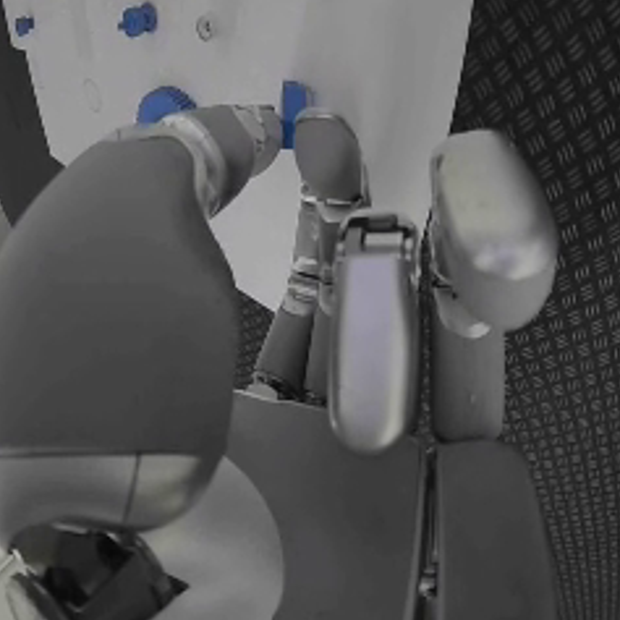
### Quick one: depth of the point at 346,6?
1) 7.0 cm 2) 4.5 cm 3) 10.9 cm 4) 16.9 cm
3

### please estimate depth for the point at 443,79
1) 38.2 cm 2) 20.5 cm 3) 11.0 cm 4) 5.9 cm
3

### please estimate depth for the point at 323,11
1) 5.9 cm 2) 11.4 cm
2

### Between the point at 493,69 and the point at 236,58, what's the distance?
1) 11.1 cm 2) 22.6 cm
1

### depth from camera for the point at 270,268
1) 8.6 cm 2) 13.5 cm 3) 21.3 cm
3

